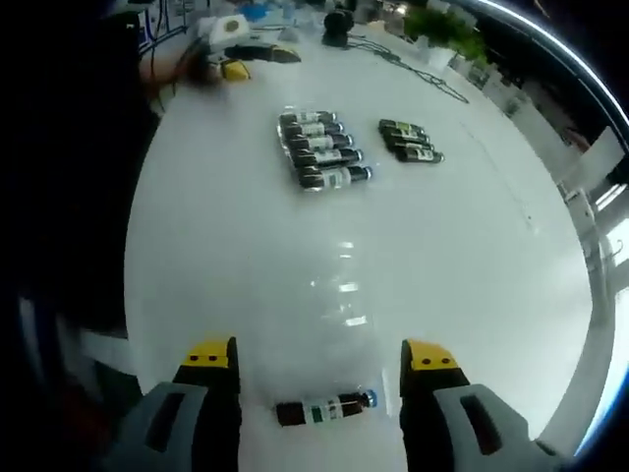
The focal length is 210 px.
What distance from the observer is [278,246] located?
0.538 ft

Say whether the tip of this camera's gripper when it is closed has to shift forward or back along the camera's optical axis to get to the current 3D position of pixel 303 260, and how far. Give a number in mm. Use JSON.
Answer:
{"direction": "forward", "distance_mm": 35}

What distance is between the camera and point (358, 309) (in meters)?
0.15

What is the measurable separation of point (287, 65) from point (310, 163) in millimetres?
344

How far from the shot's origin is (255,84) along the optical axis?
0.886ft

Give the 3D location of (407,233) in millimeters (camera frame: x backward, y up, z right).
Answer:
(-188, 8, 78)

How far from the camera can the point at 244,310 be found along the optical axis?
14.0 centimetres

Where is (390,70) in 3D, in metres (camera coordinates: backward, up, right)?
(-0.390, 0.455, 0.172)

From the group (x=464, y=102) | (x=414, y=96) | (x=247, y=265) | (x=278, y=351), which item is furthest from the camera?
(x=464, y=102)

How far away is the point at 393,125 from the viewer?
0.770ft

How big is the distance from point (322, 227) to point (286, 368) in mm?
116

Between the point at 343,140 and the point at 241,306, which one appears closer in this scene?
the point at 241,306

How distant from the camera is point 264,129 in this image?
218 millimetres

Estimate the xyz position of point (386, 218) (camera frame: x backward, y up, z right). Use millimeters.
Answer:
(-190, 22, 58)

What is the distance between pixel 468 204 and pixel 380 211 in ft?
0.45

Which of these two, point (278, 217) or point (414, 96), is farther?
point (414, 96)

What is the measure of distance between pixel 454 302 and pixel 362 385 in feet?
0.38

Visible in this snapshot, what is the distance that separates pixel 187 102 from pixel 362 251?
1.212ft

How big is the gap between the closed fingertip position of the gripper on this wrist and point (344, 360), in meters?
0.03

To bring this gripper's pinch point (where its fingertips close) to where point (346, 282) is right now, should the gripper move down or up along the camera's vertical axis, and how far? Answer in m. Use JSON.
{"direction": "up", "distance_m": 0.024}

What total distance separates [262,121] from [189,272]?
0.20 meters

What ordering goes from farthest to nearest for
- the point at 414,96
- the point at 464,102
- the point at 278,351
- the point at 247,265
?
the point at 464,102 > the point at 414,96 > the point at 247,265 > the point at 278,351

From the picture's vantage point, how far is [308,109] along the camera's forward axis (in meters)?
0.25

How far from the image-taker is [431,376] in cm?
6.5

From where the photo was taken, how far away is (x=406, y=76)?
39.2 centimetres

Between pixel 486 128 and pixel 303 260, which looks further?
pixel 486 128

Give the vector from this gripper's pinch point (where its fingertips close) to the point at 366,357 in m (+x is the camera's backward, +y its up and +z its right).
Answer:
(-0.012, -0.032, 0.020)
